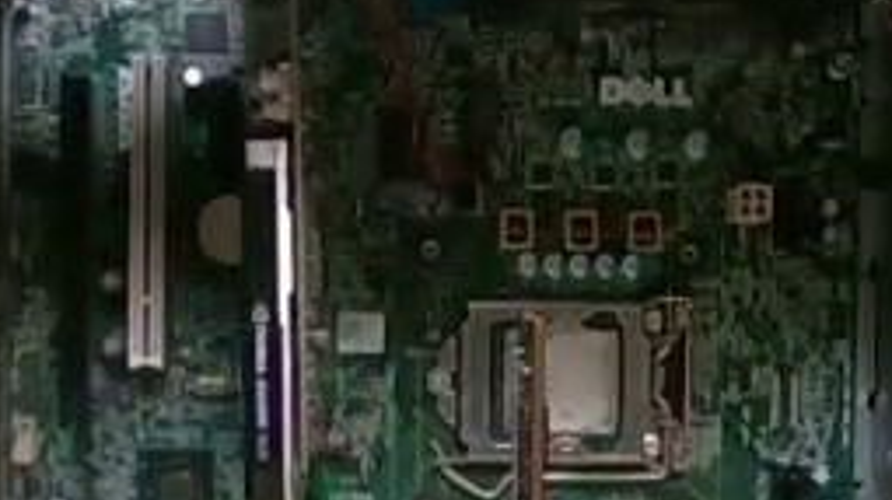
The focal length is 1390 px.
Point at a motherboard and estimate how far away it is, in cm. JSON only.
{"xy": [285, 253], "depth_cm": 32.5}
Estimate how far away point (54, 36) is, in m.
0.390
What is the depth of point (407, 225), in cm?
39.6
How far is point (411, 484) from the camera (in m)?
0.398
